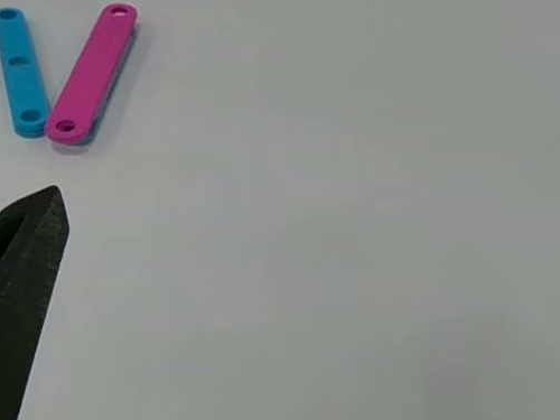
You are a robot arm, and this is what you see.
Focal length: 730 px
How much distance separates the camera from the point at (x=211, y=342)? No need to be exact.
Estimated at 27cm.
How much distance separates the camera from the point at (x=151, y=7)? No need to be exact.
Estimated at 46cm.
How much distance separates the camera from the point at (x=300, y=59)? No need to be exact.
Estimated at 42cm.
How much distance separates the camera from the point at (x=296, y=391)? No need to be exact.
Estimated at 25cm.
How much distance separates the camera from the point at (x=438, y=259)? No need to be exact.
Estimated at 31cm.
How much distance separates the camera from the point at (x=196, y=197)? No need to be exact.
Estimated at 33cm.
